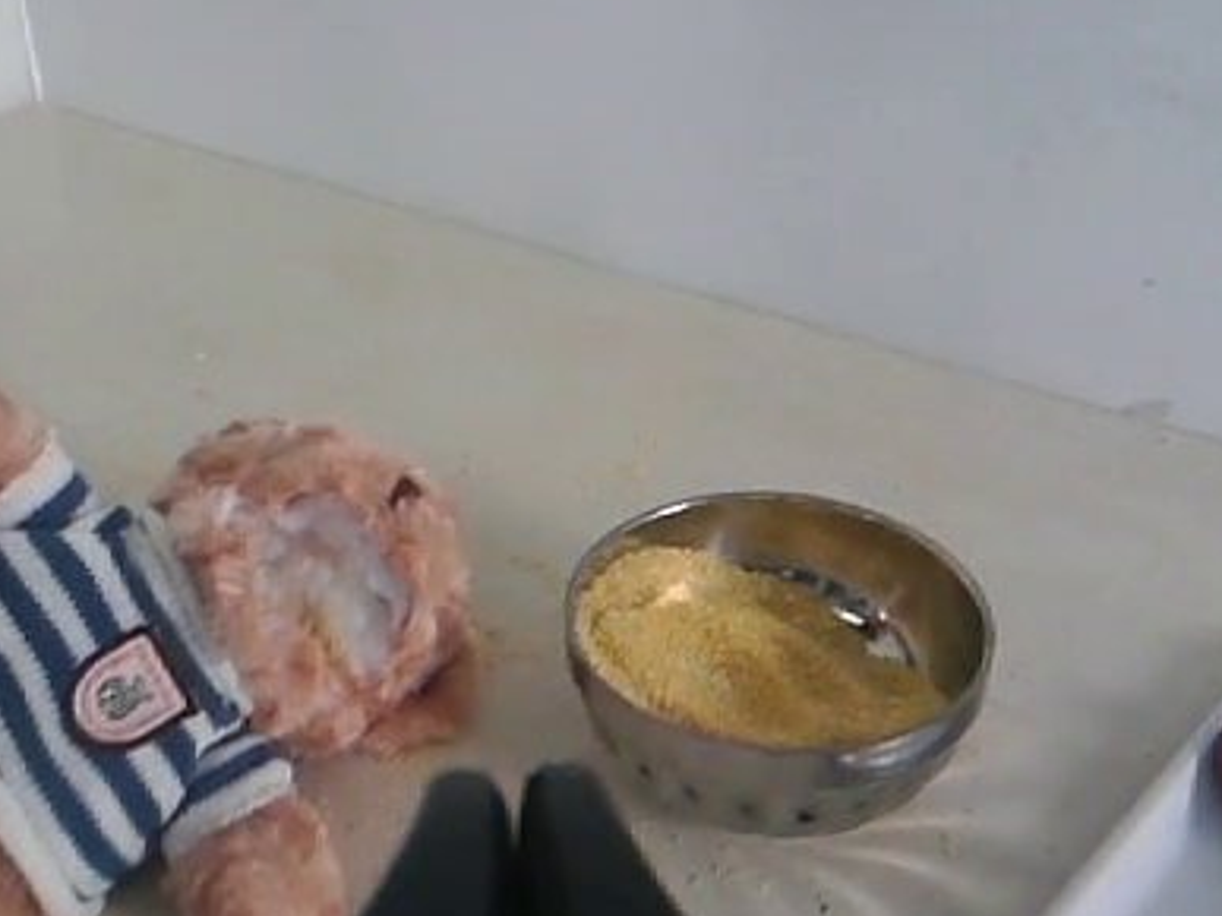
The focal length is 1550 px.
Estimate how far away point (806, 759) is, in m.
0.455
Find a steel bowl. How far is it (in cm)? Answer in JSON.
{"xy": [879, 570], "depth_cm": 54.8}
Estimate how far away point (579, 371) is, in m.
0.796
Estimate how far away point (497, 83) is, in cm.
88.5
